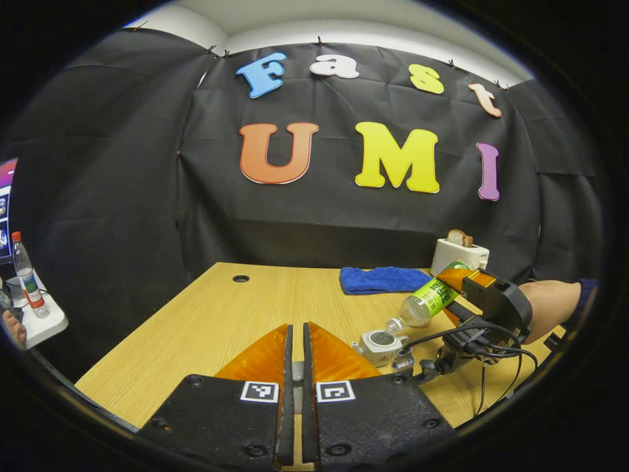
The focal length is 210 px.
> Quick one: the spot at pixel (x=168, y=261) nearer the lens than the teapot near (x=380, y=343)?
No
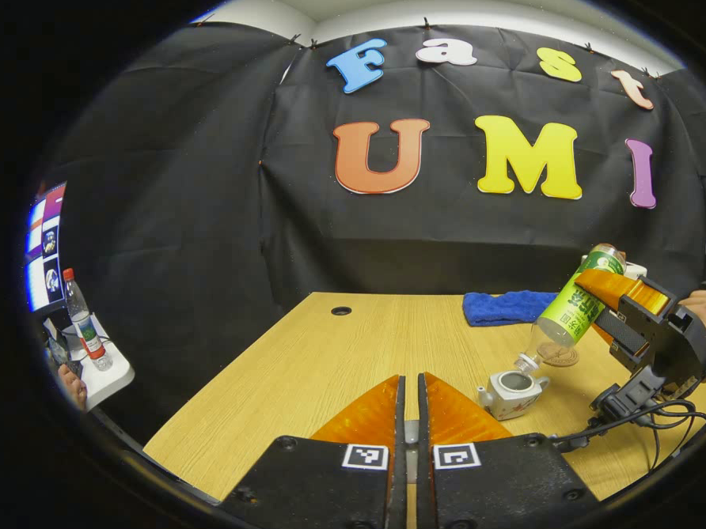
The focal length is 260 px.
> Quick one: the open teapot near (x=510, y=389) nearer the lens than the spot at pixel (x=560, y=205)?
Yes
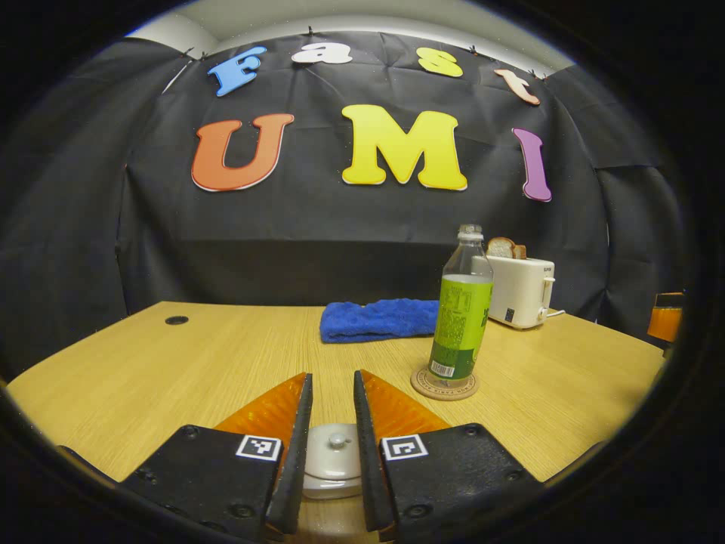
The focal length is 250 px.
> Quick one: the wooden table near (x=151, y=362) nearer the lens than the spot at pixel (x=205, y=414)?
No
